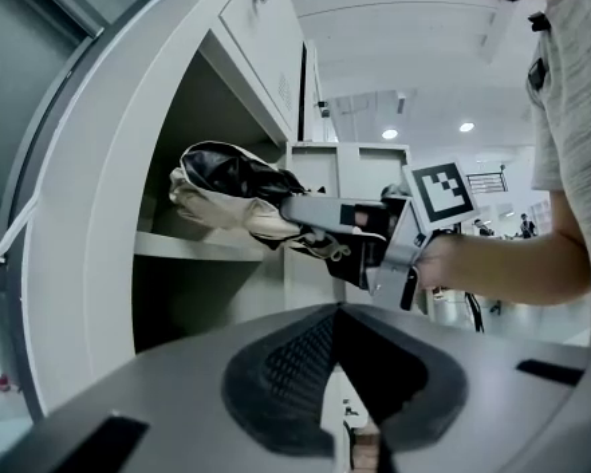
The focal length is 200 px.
If you measured from the camera, would pixel (259, 327) or the umbrella at (229, 189) be closer?
Answer:
pixel (259, 327)
If you measured from the camera, would pixel (185, 331) or pixel (359, 169) be closer?
Answer:
pixel (359, 169)
If you measured from the camera, would pixel (369, 162) or pixel (458, 332) be closer?
Answer:
pixel (458, 332)
If you measured from the camera, would pixel (489, 78) or pixel (307, 302) be closer?
Answer:
pixel (307, 302)
Please determine how far apart pixel (259, 327) and the umbrella at (229, 189) are. Answer in millimeters.
Answer:
roughly 150 mm
Distance between pixel (185, 331) and pixel (489, 78) please
Answer in millimeters.
Answer:
roughly 2632 mm
